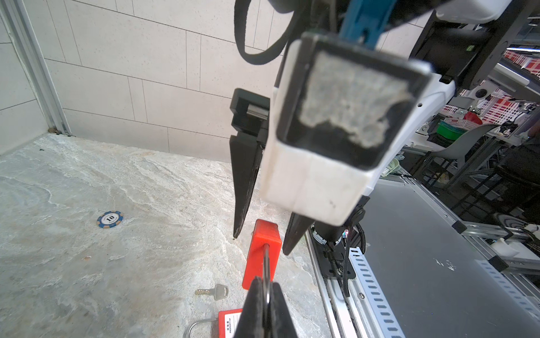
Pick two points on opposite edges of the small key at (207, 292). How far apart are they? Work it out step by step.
True size ≈ 5.4 cm
Edges: (195, 292), (228, 292)
Size in pixels = 228 - 195 = 33 px
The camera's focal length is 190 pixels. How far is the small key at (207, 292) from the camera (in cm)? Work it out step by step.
Distance from the camera = focal length * true size / size in pixels = 190 * 5.4 / 33 = 31.1 cm
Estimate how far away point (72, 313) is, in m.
0.255
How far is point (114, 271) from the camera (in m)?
0.305
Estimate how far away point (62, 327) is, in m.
0.243
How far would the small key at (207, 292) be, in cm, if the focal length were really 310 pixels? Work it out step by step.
Distance from the camera = focal length * true size / size in pixels = 310 * 5.4 / 33 = 50.7 cm
